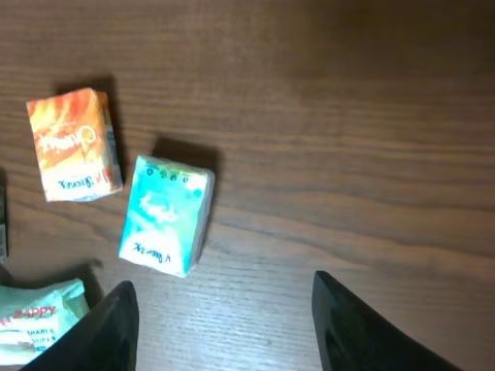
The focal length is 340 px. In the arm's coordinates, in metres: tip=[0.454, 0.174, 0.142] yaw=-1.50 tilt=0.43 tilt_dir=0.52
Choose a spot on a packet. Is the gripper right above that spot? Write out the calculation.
Packet: pixel (69, 116)
Where the gripper would land: (257, 223)
Offset right in the picture: about -0.126 m
Offset up in the picture: about 0.074 m
Picture right, in the arm's axes = (cos(yaw), sin(yaw)) = (cos(-1.50), sin(-1.50)) = (0.071, -0.997)
Picture up, in the arm's axes = (-sin(yaw), cos(yaw)) = (0.997, 0.071)
Move = offset right * picture right + offset up * picture up = -0.126 * (0.071, -0.997) + 0.074 * (0.997, 0.071) = (0.065, 0.131) m
Target = tip + move = (0.454, 0.174) + (0.065, 0.131) = (0.519, 0.305) m
Length of the move = sqrt(0.065^2 + 0.131^2) = 0.146 m
Lined up (within 0.02 m)? 0.146 >= 0.02, so no
